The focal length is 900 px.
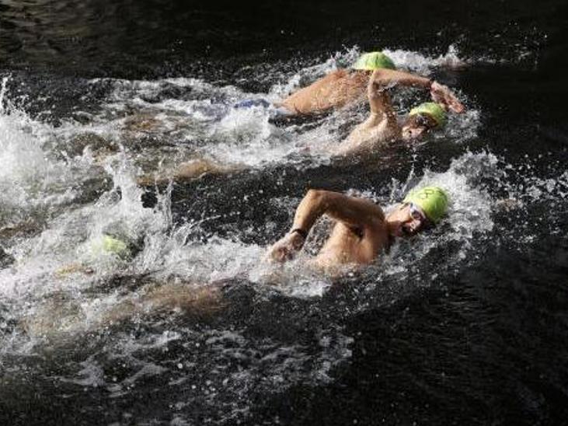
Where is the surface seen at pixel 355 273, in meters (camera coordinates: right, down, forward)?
(0.55, 0.46, 6.84)

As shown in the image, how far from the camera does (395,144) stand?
31.1 feet

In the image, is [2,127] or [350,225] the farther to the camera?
[2,127]

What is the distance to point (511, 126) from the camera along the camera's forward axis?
9952 millimetres

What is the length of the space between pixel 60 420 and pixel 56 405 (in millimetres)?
161

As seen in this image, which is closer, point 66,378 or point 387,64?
point 66,378

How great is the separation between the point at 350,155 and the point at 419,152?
73 cm

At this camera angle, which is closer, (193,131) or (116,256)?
(116,256)

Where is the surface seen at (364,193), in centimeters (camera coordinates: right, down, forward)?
(76, -19, 853)

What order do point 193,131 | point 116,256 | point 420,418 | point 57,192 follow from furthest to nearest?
point 193,131 > point 57,192 > point 116,256 > point 420,418

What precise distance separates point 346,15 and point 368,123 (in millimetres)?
5589

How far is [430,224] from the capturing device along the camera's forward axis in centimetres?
730

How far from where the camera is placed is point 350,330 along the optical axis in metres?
6.19

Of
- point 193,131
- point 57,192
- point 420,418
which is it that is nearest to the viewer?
point 420,418

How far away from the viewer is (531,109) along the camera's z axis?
34.3 feet

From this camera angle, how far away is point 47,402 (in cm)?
546

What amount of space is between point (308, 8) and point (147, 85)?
4555 millimetres

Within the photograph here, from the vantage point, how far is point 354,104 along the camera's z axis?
10.5 metres

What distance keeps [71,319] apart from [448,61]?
7377 millimetres

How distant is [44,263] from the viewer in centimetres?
696

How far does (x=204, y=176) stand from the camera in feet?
28.9

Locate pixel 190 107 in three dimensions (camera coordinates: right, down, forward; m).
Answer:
(-1.09, -1.23, 10.44)

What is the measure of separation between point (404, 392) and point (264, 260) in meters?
1.61
